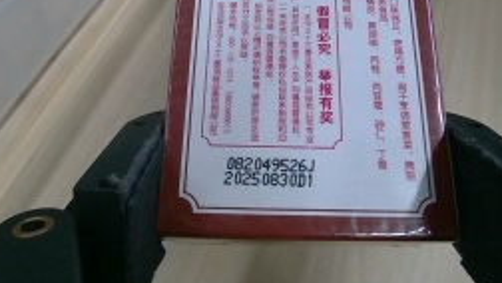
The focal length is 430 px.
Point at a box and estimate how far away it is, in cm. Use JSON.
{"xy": [307, 146], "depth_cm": 7.9}
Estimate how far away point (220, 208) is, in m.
0.076
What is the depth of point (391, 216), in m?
0.075
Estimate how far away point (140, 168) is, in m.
0.072
